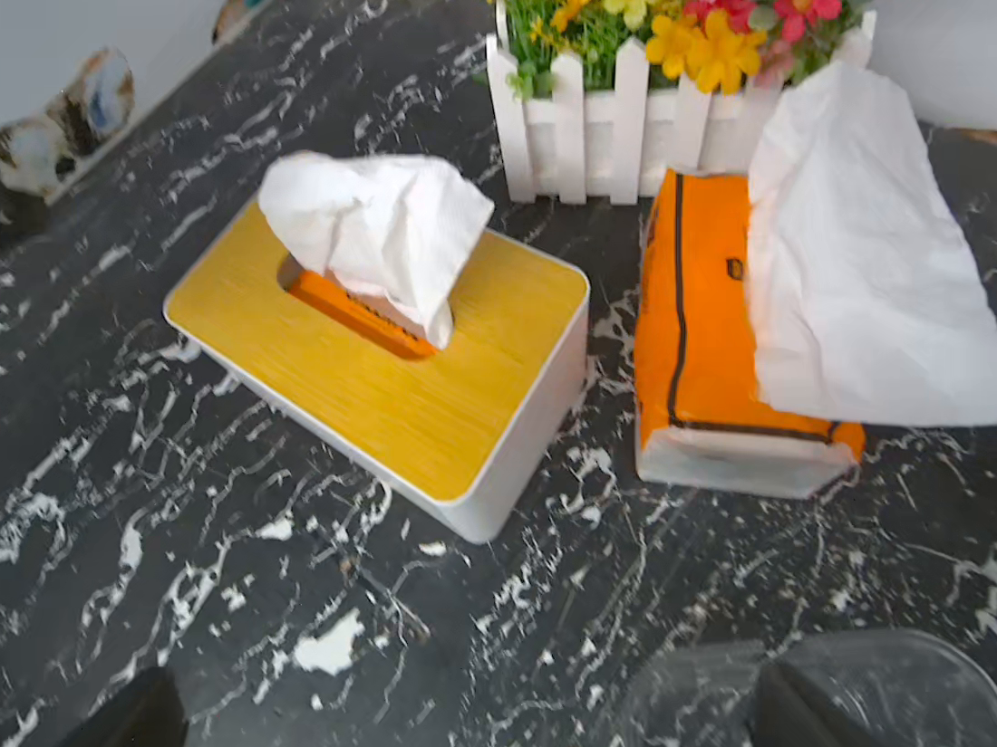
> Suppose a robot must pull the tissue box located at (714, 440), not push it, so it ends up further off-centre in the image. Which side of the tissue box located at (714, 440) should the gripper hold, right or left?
right
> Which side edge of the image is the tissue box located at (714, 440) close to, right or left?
right
